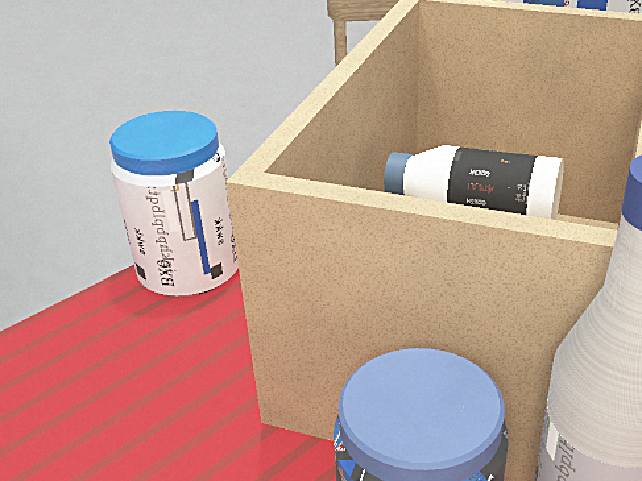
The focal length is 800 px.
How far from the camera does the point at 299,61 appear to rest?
2917 mm

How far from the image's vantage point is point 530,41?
0.59 m

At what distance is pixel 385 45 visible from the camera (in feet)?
1.80

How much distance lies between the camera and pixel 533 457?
42.0cm

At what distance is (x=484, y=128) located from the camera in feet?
2.11

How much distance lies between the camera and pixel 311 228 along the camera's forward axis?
391 mm

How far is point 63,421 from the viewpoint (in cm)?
50.4

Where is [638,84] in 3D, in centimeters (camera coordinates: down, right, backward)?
(-11.4, 23.2, -57.6)

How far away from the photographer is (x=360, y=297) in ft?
1.32

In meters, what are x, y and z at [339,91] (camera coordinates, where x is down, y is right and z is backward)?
(-0.088, 0.011, -0.481)

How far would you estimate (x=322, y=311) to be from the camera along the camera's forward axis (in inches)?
16.49
